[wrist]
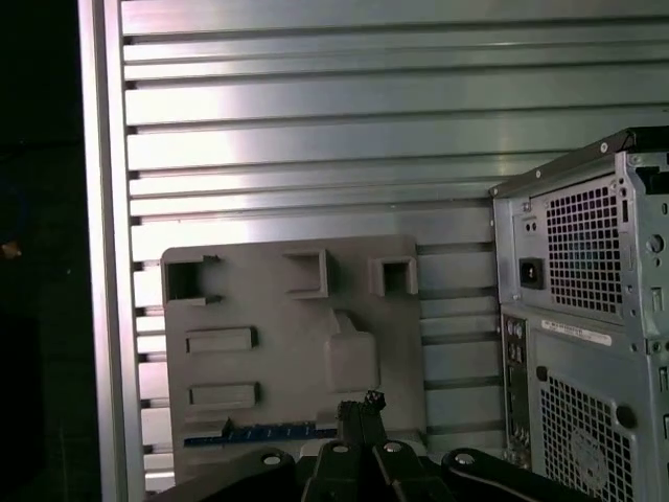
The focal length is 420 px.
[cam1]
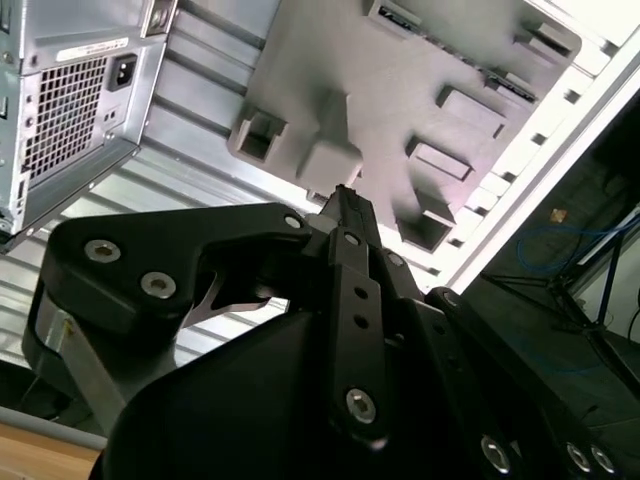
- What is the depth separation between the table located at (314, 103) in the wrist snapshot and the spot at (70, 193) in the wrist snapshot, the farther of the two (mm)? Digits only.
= 813
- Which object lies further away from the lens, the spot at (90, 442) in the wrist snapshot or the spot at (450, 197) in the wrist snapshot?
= spot at (90, 442) in the wrist snapshot
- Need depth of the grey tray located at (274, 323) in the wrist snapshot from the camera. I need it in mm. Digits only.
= 354
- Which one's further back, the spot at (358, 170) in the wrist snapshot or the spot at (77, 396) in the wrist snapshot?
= spot at (77, 396) in the wrist snapshot
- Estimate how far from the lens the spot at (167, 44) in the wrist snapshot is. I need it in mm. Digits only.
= 363
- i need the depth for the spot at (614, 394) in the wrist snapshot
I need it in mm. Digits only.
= 218
